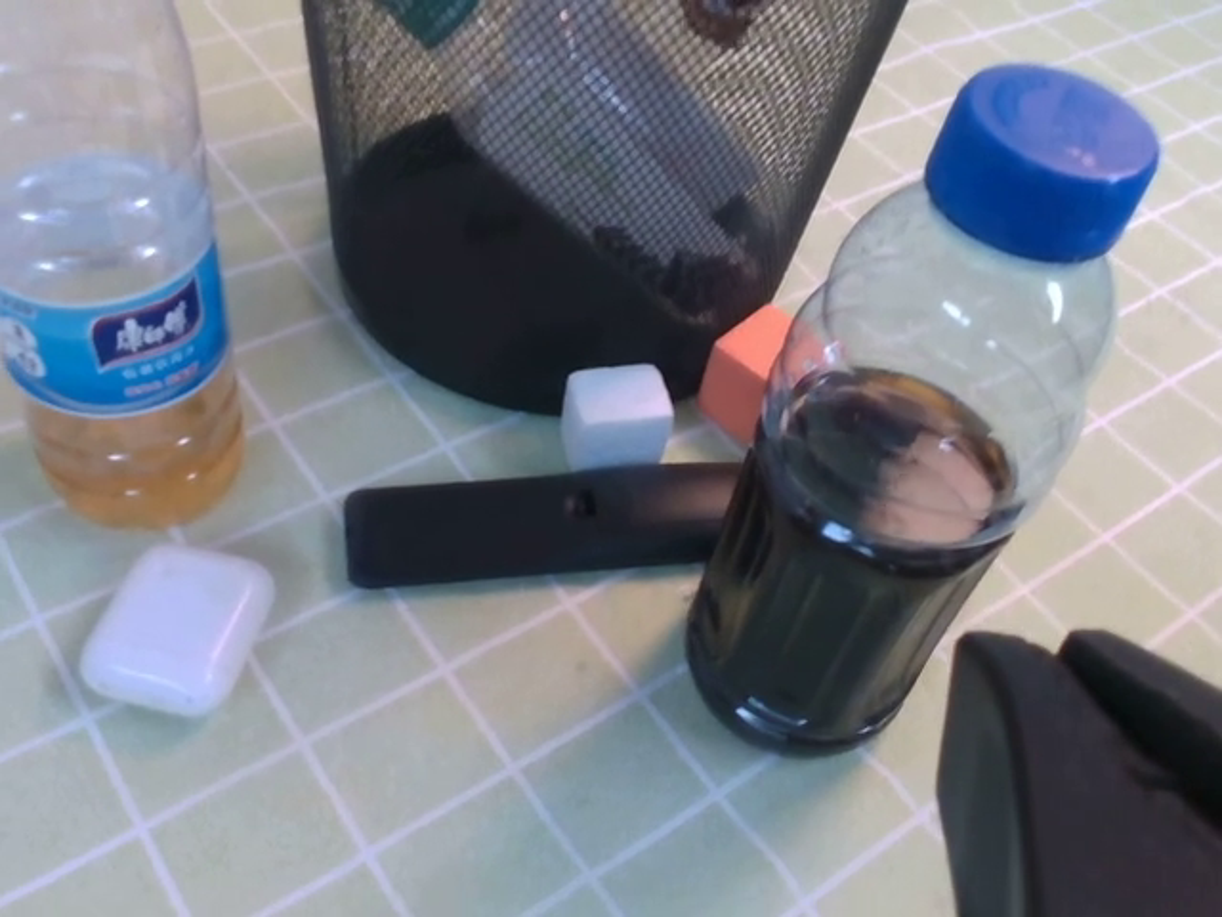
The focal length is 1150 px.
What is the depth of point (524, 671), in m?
0.36
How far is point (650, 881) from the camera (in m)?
0.32
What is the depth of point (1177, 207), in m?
0.57
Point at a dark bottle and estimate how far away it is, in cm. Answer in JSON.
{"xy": [936, 367], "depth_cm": 24.2}
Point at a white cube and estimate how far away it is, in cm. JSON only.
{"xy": [617, 421], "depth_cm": 39.0}
